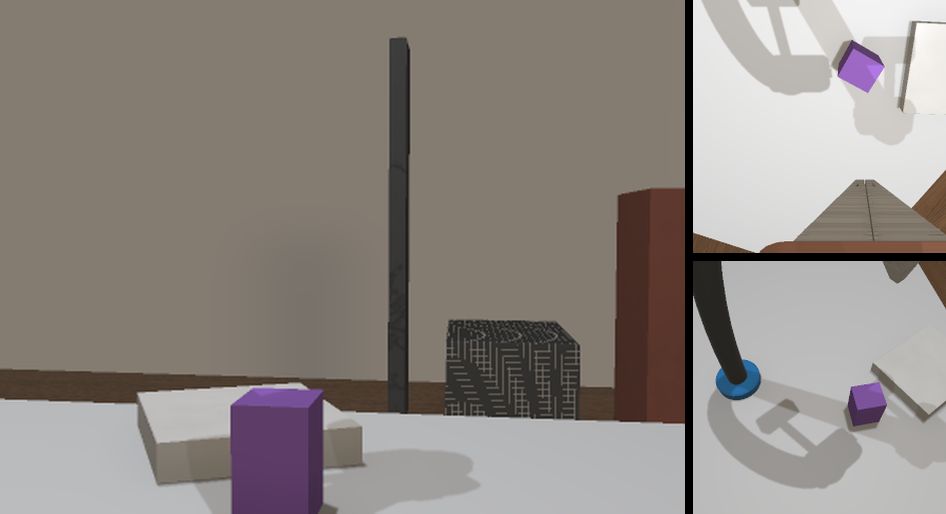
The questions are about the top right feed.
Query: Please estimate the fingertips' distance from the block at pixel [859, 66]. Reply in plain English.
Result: It's 24.2cm.
